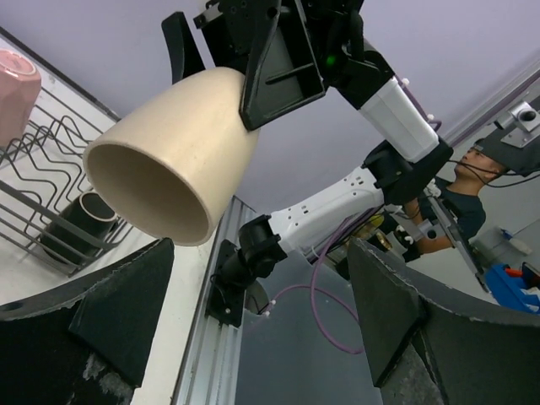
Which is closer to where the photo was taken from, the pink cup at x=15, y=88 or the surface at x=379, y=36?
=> the pink cup at x=15, y=88
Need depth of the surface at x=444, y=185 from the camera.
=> 152.0 cm
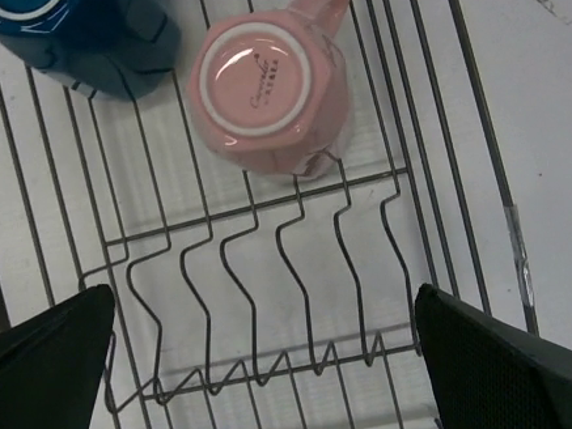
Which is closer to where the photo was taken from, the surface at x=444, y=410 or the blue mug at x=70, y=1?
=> the surface at x=444, y=410
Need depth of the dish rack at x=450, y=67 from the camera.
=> 33.7 cm
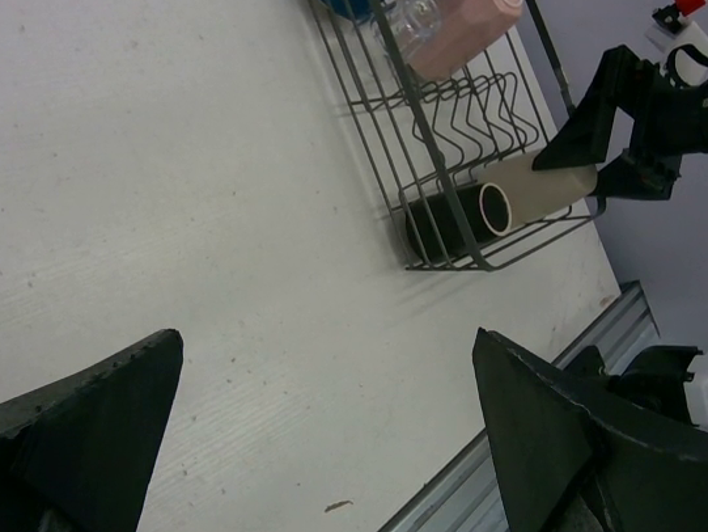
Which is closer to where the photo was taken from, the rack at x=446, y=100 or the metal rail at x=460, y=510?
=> the metal rail
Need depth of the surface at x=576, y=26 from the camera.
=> 75.4 cm
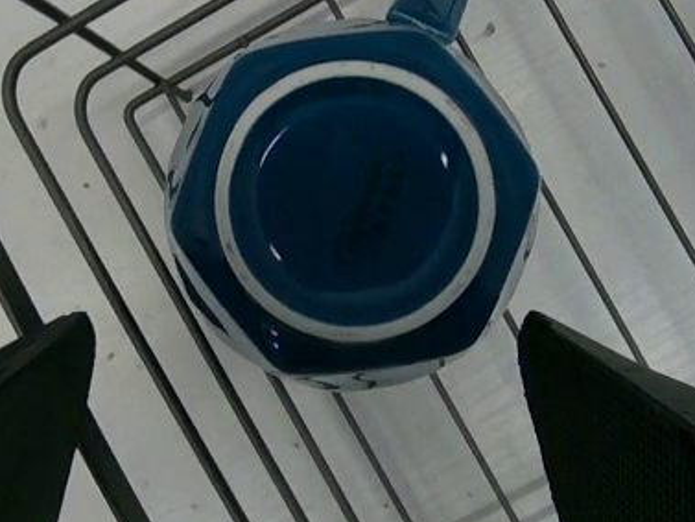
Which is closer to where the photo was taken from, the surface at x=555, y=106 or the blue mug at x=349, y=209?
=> the blue mug at x=349, y=209
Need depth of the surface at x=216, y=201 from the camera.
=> 12.0 cm
